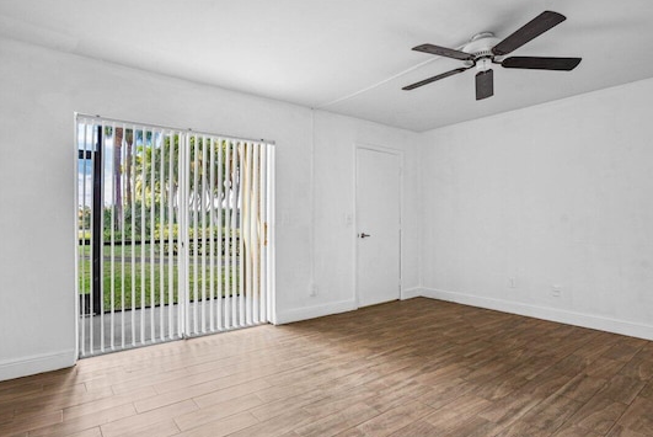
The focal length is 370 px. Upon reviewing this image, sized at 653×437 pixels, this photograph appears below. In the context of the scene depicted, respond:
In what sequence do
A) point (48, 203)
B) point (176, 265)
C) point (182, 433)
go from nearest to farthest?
point (182, 433)
point (48, 203)
point (176, 265)

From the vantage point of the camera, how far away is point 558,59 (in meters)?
2.59

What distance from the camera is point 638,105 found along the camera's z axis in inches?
146

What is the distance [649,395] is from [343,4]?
338 cm

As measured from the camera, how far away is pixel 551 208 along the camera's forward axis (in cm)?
440

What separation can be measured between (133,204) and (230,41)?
5.63 feet

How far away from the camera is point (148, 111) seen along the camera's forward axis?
354 centimetres

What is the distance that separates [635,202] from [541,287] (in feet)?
4.48

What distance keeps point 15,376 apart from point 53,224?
3.87 feet

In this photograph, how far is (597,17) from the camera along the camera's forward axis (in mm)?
2528

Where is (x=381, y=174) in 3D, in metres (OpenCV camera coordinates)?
(0.83, -0.65, 5.48)

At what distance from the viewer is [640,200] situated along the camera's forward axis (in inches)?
146

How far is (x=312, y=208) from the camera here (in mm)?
4698

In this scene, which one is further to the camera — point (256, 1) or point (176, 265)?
point (176, 265)

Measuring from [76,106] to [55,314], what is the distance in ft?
5.67

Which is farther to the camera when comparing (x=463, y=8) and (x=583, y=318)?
(x=583, y=318)

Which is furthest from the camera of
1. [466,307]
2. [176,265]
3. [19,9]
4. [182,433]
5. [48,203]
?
[466,307]

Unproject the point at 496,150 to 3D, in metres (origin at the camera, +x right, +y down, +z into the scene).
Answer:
(2.31, -0.92, 4.96)

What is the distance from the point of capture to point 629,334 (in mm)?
3744

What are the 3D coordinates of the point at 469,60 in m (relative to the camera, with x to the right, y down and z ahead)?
(1.11, -1.22, 2.85)

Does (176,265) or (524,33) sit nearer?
(524,33)

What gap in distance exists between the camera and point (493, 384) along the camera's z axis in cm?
269

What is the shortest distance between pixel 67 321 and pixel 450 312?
4.20 metres
